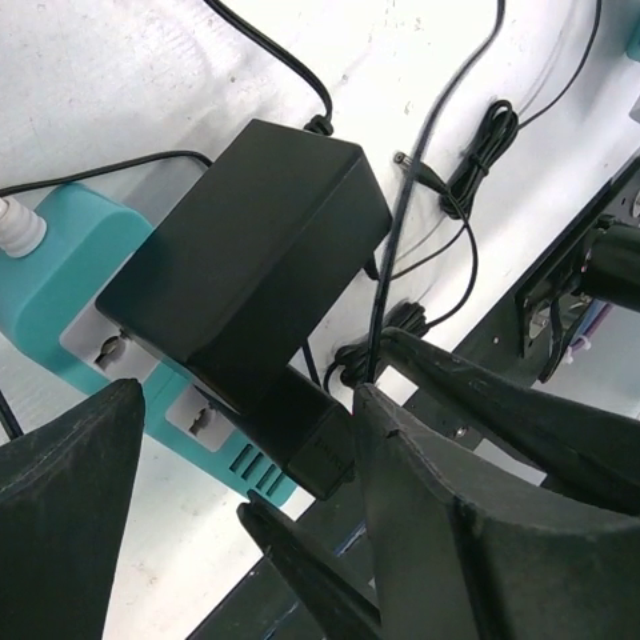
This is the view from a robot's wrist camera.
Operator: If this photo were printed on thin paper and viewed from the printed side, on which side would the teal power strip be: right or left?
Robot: Left
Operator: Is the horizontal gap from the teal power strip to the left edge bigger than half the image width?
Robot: No
